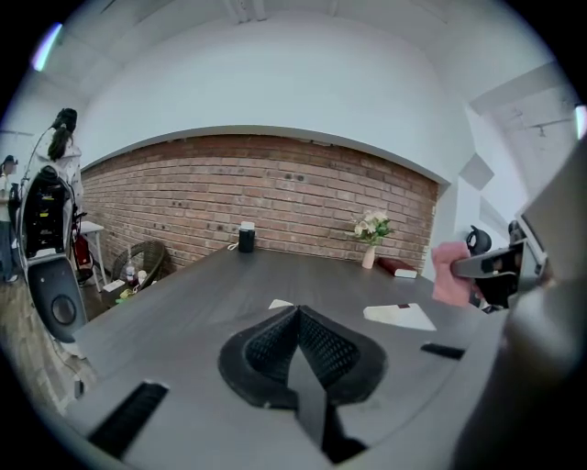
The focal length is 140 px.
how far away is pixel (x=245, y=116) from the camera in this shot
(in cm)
57.5 cm
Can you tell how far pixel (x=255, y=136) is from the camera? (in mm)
723 mm
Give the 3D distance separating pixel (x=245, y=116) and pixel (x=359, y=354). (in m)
0.920 m
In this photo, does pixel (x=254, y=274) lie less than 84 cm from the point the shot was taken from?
yep
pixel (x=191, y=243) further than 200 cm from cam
nope
